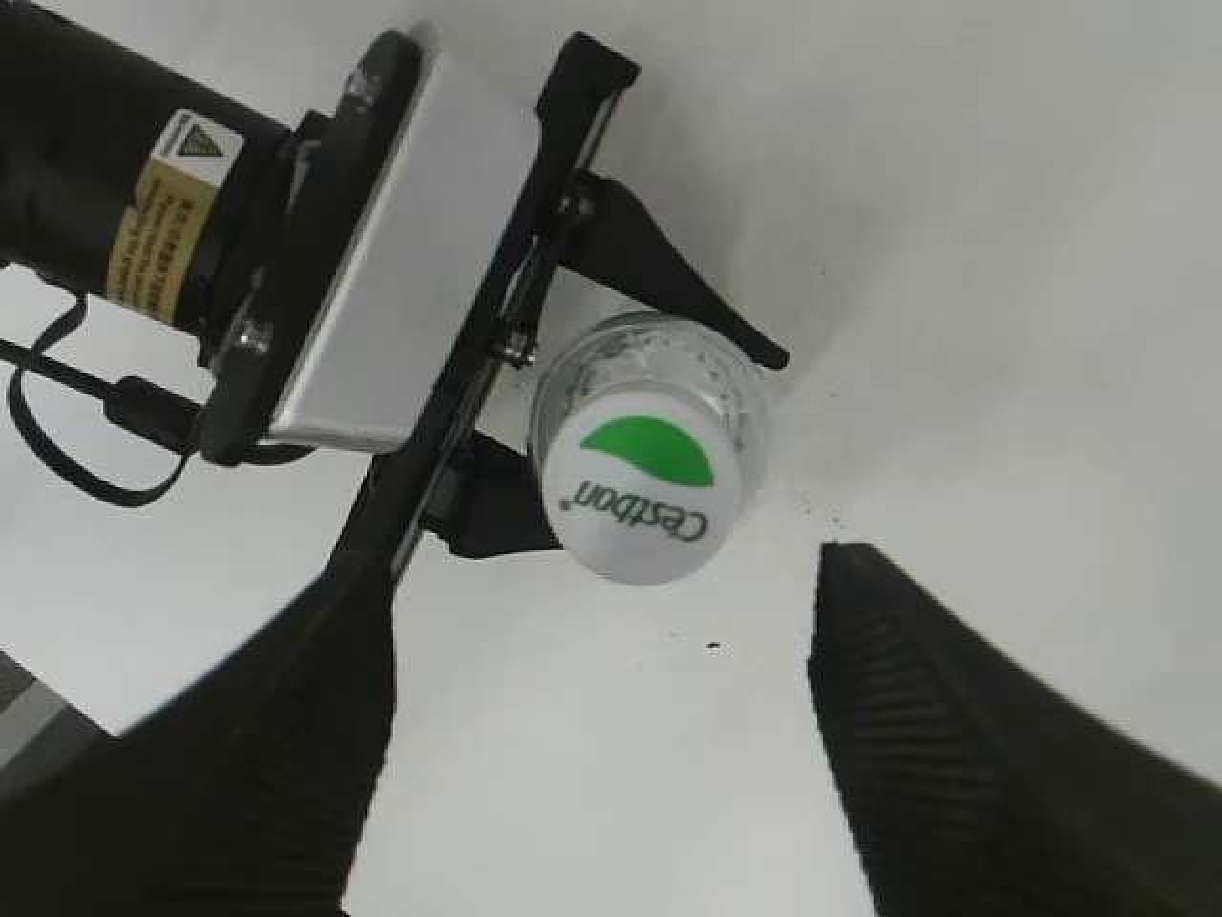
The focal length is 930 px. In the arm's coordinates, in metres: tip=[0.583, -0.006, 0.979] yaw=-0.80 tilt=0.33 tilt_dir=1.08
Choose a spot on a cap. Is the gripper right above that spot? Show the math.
Cap: at (648, 493)
Going straight down, the gripper lands at: (621, 565)
Error right in the image ≈ 0.004 m
Error up in the image ≈ 0.011 m
Image right, in the arm's axes = (cos(yaw), sin(yaw)) = (cos(-0.80), sin(-0.80)) = (0.697, -0.717)
Image up, in the arm's axes = (-sin(yaw), cos(yaw)) = (0.717, 0.697)
Move = error right * image right + error up * image up = 0.004 * (0.697, -0.717) + 0.011 * (0.717, 0.697) = (0.011, 0.005) m
New position = tip + move = (0.583, -0.006) + (0.011, 0.005) = (0.594, -0.001) m
Length of the move = sqrt(0.011^2 + 0.005^2) = 0.012 m
Lined up (within 0.02 m)? 0.012 < 0.02, so yes
